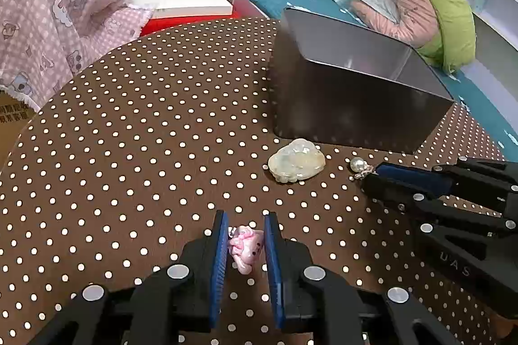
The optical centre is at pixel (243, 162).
(1) quick one: x, y, z of the pale jade-like pendant from the camera in mm? axes x forward, y left, z up.
Solution: [182, -34, -7]
(2) Estimate where the small pink charm is relative to the camera in 3D, returning x, y, z in mm with axes x forward, y left, z up.
Solution: [119, 0, -45]
